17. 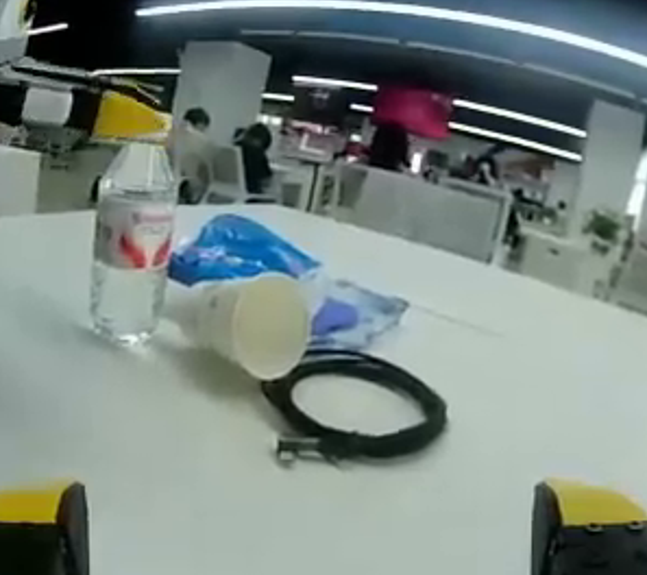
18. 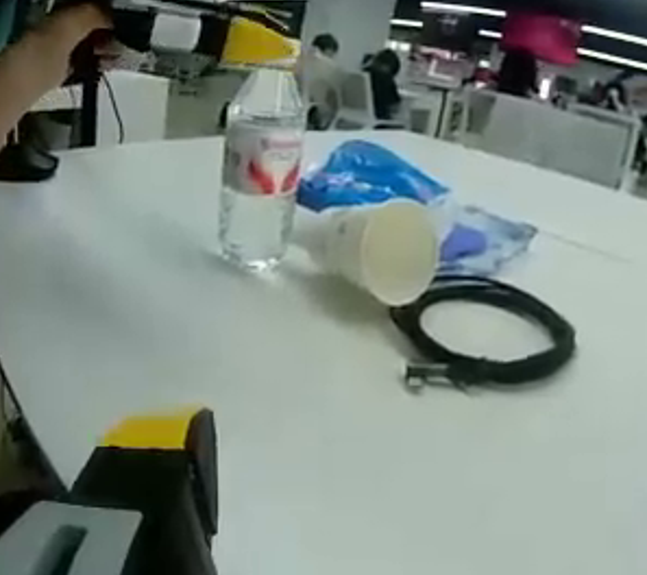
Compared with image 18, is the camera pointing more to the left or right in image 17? right
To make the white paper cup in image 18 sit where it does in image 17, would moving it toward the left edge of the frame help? yes
